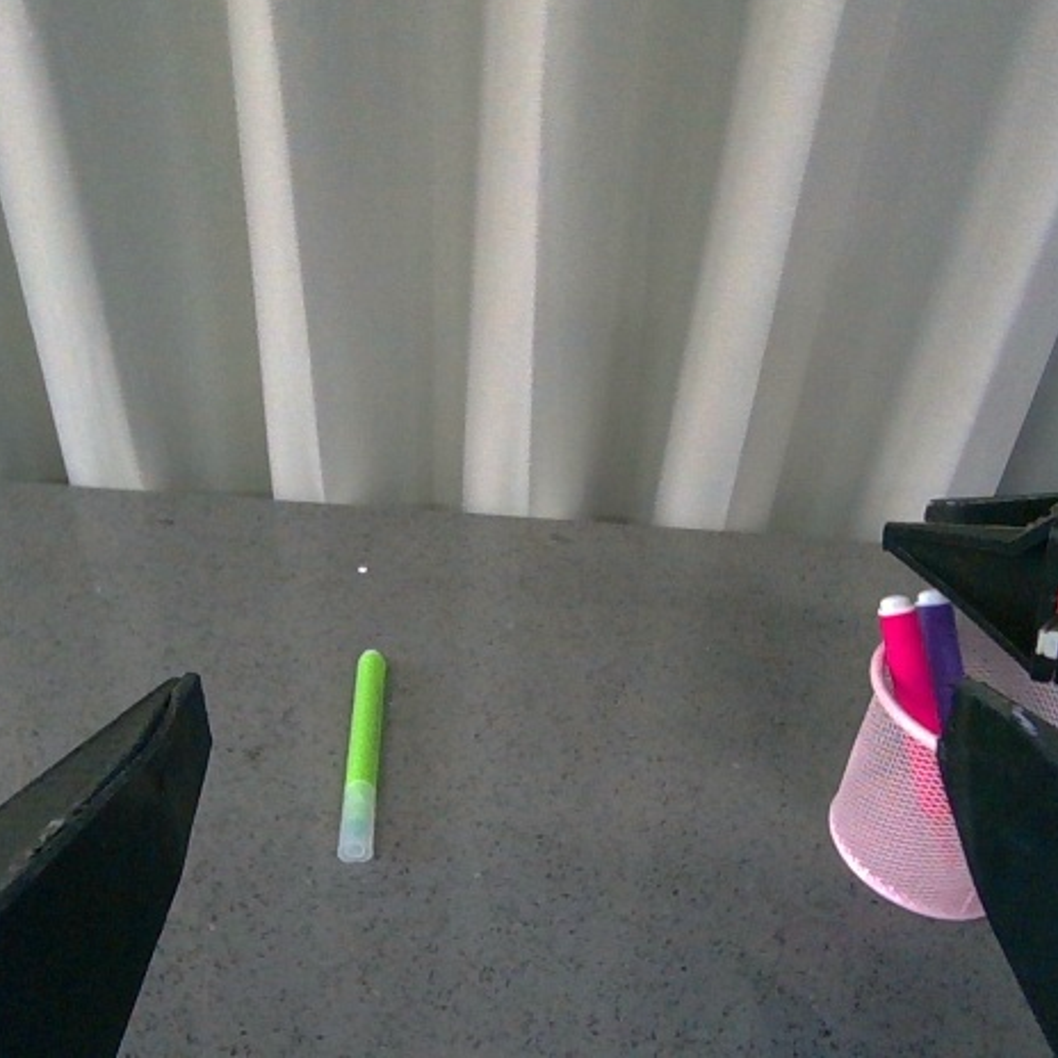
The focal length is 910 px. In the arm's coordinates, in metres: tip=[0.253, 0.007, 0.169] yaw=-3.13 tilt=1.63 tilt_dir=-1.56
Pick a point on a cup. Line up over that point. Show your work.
Cup: at (897, 817)
Where the gripper would land: below the image
Error right in the image ≈ 0.176 m
Error up in the image ≈ 0.207 m
Image right, in the arm's axes = (cos(yaw), sin(yaw)) = (cos(-3.13), sin(-3.13)) = (-1.000, -0.012)
Image up, in the arm's axes = (-sin(yaw), cos(yaw)) = (0.012, -1.000)
Move = error right · image right + error up · image up = 0.176 · (-1.000, -0.012) + 0.207 · (0.012, -1.000) = (-0.174, -0.209) m
Goal = tip + move = (0.253, 0.007) + (-0.174, -0.209) = (0.079, -0.202) m
Distance to move = √((-0.174)² + (-0.209)²) = 0.272 m
Lined up to begin with (within 0.02 m)? 0.272 ≥ 0.02, so no
